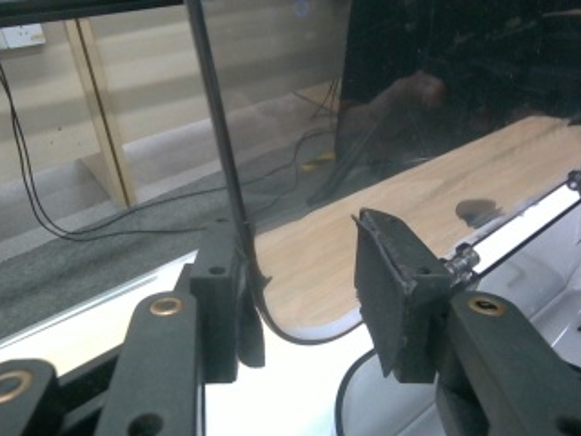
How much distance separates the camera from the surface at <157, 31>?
I'd say 114 cm.

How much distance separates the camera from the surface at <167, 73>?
I'd say 123 cm.

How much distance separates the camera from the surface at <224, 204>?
I'd say 143 cm.

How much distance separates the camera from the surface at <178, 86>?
I'd say 128 cm.

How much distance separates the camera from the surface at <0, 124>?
I'd say 97 cm.

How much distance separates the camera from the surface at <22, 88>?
I'd say 97 cm.

